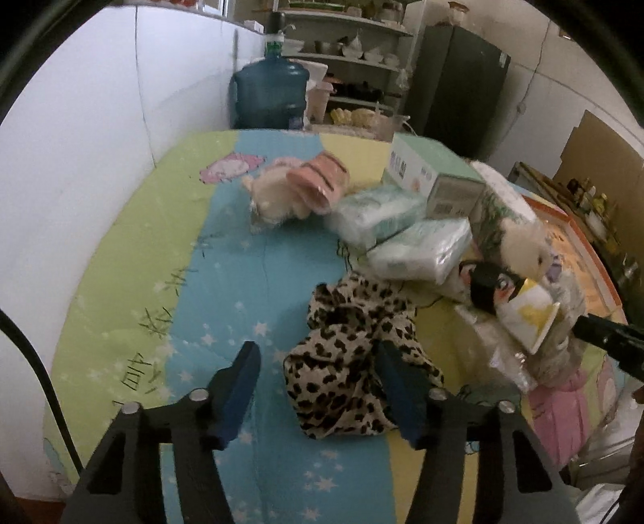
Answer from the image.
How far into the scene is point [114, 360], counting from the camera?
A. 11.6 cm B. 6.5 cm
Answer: A.
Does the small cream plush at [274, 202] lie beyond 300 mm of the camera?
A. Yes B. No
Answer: B.
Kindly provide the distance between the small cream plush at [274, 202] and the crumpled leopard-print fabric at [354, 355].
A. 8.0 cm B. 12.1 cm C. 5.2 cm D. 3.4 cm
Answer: B.
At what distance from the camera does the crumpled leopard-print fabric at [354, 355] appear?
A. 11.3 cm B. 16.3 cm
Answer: A.
